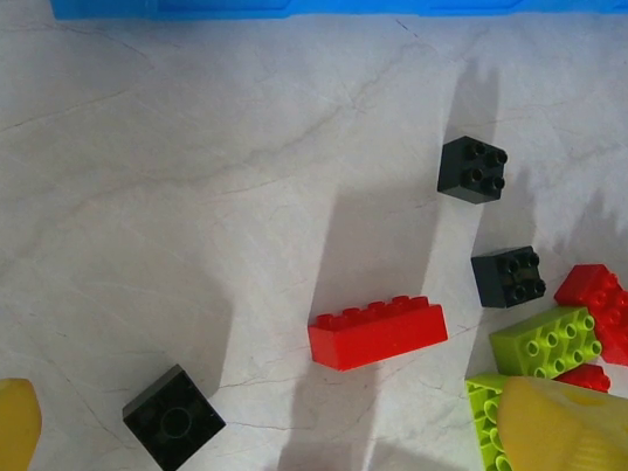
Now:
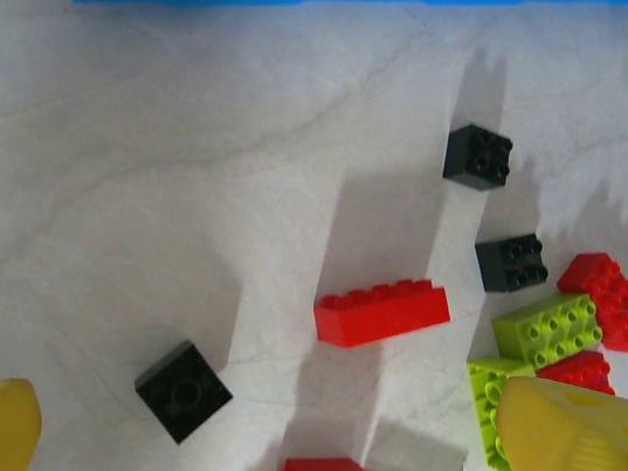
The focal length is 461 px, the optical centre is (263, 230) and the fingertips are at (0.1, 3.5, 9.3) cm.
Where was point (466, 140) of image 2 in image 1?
[460, 153]
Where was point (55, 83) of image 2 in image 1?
[37, 101]
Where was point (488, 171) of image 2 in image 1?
[483, 184]
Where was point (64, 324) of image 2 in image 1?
[49, 351]
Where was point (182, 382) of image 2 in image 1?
[172, 409]
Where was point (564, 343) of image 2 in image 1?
[563, 357]
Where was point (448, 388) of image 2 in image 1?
[446, 406]
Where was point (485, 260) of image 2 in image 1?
[482, 274]
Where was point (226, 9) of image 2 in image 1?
[214, 23]
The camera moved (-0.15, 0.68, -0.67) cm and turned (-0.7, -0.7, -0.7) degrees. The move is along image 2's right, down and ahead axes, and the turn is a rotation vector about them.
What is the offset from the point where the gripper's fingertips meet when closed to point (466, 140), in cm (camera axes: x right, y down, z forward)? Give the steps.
Same point in image 1: (460, 153)
Lens distortion: small
Corrected for the turn = (460, 153) rotated by (0.7, 0.7, 0.7) degrees = (468, 149)
Parallax in y = 149 - 140 = 9 px, too small to triangulate
Depth ≈ 27.2 cm
Right of the camera = (x - centre x) · depth / focal length = (466 - 263) · 27.2 / 461 = 12.0 cm
Down from the camera = (y - centre y) · depth / focal length = (140 - 230) · 27.2 / 461 = -5.3 cm
From the fingertips = (right, down, depth) - fingertips = (12.0, -5.3, 27.2) - (0.1, 3.5, 9.3) = (11.9, -8.8, 17.9) cm
Between the fingers? no
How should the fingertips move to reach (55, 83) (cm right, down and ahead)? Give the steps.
Same point in image 1: (37, 101)
Lens distortion: small
Corrected for the turn = (37, 101) rotated by (0.7, 0.7, 0.7) degrees = (45, 93)
Parallax in x = 45 - 55 = -10 px
Pixels from centre = 45 - 263 = -218 px
Depth = (focal length · move right - pixels from centre · move ahead) / parallax = (461 · (-0.15) - (-218) · (-0.67)) / (-10) = (-69.15 - 146.06) / (-10) = -215.21 / (-10) = 21.5 cm
Right of the camera = (x - centre x) · depth / focal length = (55 - 263) · 21.5 / 461 = -9.7 cm
Down from the camera = (y - centre y) · depth / focal length = (83 - 230) · 21.5 / 461 = -6.9 cm
From the fingertips = (right, down, depth) - fingertips = (-9.7, -6.9, 21.5) - (0.1, 3.5, 9.3) = (-9.8, -10.4, 12.2) cm
Between the fingers? no
